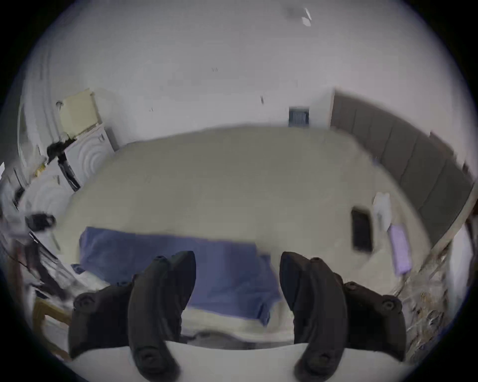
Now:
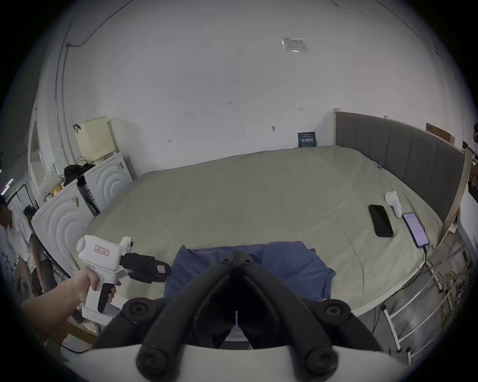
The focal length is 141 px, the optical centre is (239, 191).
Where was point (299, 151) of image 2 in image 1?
[288, 130]
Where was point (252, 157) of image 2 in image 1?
[235, 130]
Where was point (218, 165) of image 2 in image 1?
[197, 137]
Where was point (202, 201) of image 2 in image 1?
[167, 179]
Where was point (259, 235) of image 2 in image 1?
[213, 227]
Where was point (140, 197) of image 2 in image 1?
[116, 172]
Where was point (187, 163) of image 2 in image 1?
[168, 133]
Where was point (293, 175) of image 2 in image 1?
[272, 156]
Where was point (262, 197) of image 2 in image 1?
[229, 180]
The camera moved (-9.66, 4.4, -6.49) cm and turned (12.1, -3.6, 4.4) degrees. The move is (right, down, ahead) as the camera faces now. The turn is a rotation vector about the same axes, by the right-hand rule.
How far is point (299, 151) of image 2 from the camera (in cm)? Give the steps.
Same point in image 1: (288, 130)
Lens distortion: too large to triangulate
Estimated depth ≈ 102.4 cm
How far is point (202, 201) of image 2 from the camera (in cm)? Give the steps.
Same point in image 1: (167, 179)
Lens distortion: too large to triangulate
Estimated depth ≈ 62.4 cm
